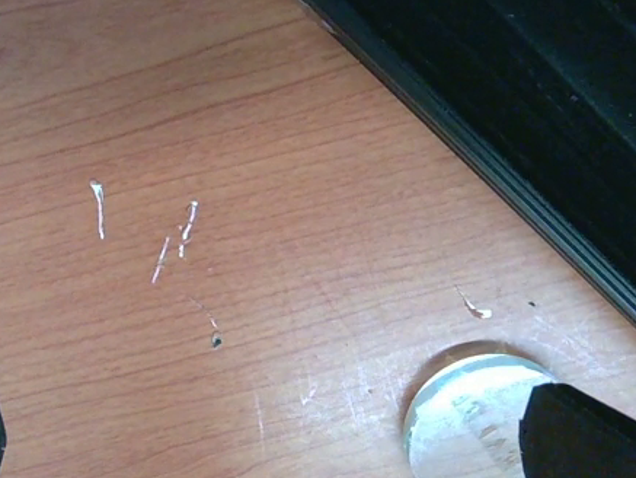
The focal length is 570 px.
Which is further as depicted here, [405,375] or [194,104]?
[405,375]

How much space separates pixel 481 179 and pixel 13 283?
0.524 feet

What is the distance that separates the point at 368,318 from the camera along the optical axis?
0.196 metres

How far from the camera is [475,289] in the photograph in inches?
7.73

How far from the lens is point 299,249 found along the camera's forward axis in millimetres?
189

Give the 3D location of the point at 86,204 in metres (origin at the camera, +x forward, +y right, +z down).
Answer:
(0.181, -0.076, -0.011)

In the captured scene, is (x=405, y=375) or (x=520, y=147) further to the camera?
(x=405, y=375)

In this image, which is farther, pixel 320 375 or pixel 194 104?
pixel 320 375

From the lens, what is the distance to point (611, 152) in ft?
0.599

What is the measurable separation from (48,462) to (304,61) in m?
0.168

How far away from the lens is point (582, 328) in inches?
7.96

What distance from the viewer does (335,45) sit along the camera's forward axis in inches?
6.89

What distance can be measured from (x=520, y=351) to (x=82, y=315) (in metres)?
0.150

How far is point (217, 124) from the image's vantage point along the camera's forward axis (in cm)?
17.8

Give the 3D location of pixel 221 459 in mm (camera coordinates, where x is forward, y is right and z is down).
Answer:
(206, -35, 79)

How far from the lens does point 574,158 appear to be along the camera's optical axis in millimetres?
182

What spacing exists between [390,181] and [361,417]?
84 mm

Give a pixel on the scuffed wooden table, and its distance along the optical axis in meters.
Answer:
(16, 79), 0.170 meters

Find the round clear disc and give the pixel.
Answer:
(475, 436)
